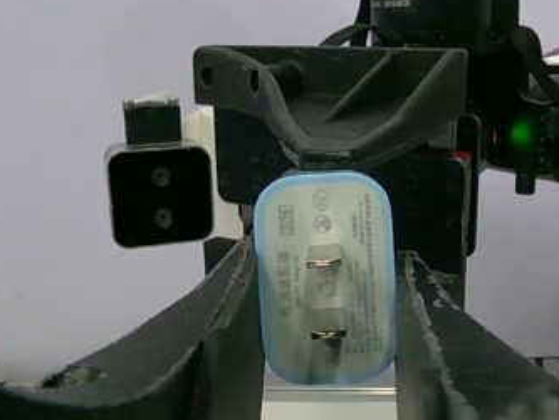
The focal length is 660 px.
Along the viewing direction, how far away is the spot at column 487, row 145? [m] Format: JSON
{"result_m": 0.317}
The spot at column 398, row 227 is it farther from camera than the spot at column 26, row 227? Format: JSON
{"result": false}
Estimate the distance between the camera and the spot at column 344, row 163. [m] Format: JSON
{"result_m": 0.143}
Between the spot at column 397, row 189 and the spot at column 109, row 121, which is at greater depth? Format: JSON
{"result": "spot at column 109, row 121"}
